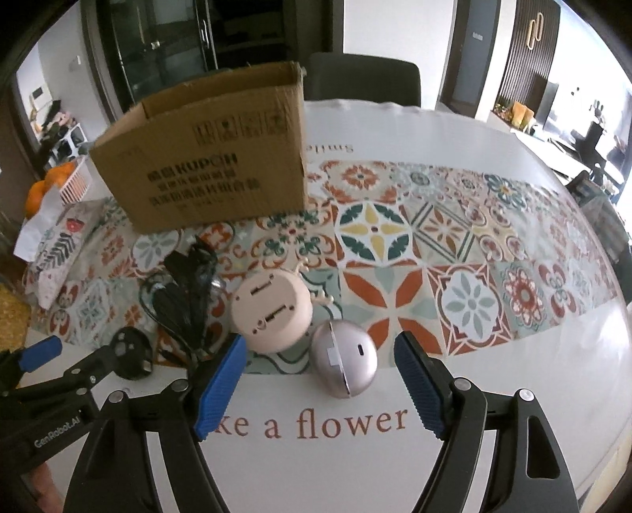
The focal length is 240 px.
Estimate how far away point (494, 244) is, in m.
0.256
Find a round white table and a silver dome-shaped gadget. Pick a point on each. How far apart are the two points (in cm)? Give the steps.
Round white table: pixel (435, 130), depth ≈ 42.0 cm
Silver dome-shaped gadget: pixel (344, 363), depth ≈ 16.3 cm
Offset across the image ≈ 43.7 cm
Depth offset = 42.0 - 16.3 = 25.7 cm
Distance = sqrt(offset across the image^2 + depth offset^2) = sqrt(43.7^2 + 25.7^2) = 50.7 cm
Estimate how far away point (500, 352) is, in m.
0.185
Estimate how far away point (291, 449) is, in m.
0.153
